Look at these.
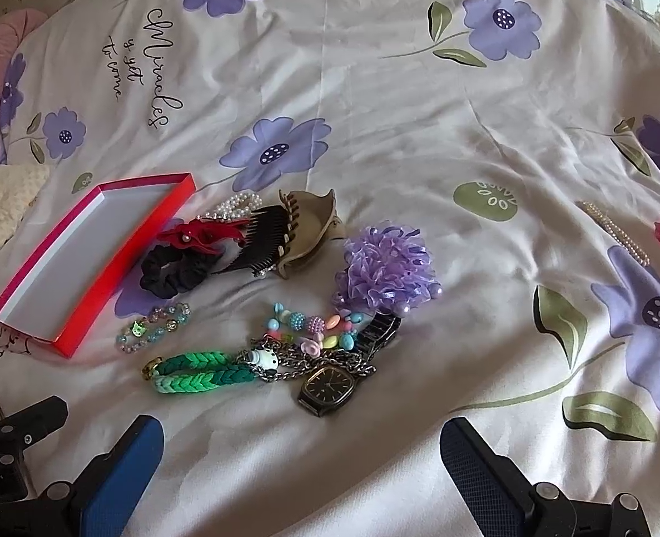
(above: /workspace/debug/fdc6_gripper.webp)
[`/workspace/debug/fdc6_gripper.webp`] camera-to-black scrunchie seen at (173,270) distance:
30.4 cm.
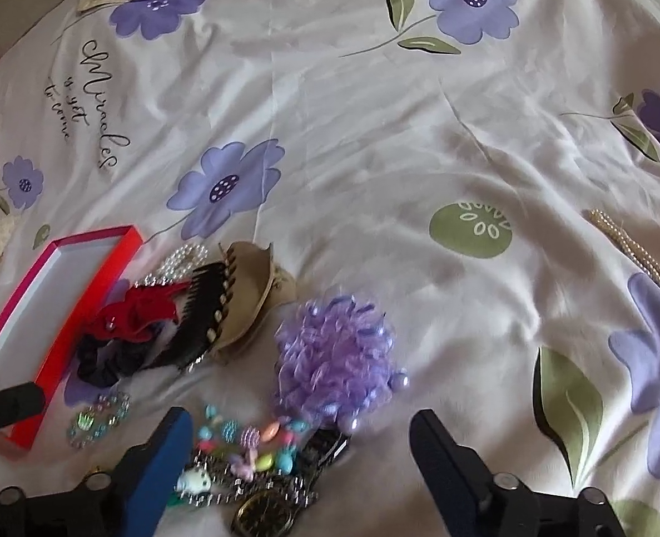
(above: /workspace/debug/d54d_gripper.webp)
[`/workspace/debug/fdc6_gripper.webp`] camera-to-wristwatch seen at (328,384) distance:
20.1 cm.
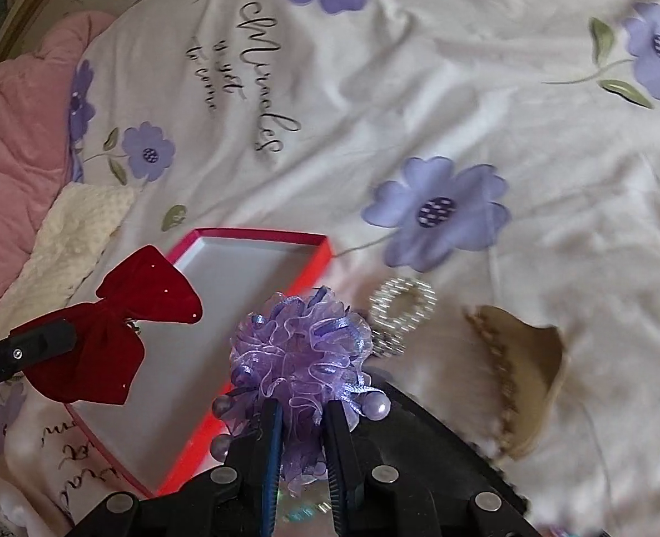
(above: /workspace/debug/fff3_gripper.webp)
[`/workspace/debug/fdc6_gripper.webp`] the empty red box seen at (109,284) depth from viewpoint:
30.8 cm.
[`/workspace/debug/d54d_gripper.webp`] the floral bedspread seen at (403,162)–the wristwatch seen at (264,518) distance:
33.4 cm.
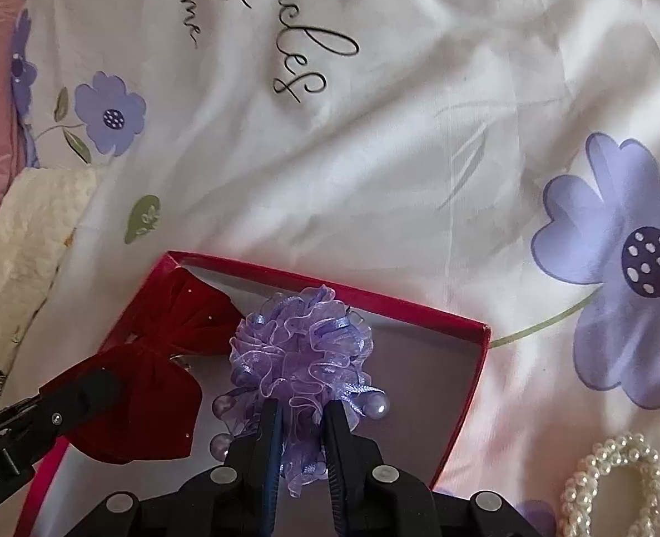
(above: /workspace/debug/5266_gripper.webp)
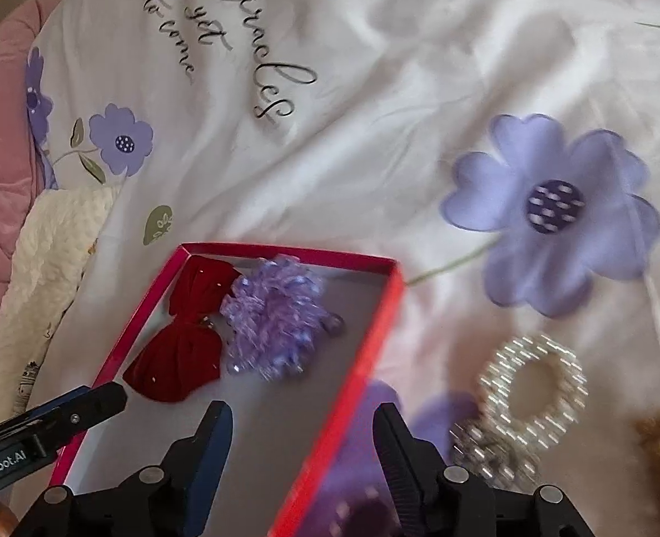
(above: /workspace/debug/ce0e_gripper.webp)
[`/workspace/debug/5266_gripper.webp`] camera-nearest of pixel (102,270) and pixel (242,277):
Pixel (242,277).
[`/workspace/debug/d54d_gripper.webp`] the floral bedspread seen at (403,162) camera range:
34.4 cm.
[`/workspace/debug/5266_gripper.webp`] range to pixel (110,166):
38.6 cm.
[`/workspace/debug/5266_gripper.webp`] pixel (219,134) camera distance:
28.3 cm.
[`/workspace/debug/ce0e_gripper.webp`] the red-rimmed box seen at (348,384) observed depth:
15.6 cm.
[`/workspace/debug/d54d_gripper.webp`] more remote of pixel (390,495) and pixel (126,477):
Pixel (390,495).
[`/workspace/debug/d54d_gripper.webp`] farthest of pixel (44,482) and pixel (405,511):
Pixel (44,482).
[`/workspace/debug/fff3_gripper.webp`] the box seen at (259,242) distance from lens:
40.2 cm.
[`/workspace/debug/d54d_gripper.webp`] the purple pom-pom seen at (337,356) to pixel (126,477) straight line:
12.2 cm.
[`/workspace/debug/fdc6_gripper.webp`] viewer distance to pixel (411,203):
33.5 cm.
